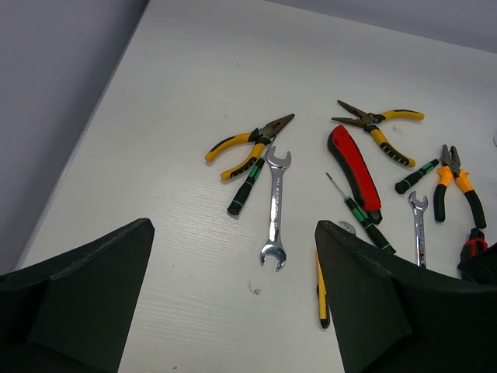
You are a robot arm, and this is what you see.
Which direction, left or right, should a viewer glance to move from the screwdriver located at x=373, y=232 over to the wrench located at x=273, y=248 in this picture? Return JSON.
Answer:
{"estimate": "left"}
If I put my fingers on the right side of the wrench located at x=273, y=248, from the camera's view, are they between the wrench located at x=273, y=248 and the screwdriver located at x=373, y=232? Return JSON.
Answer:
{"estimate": "yes"}
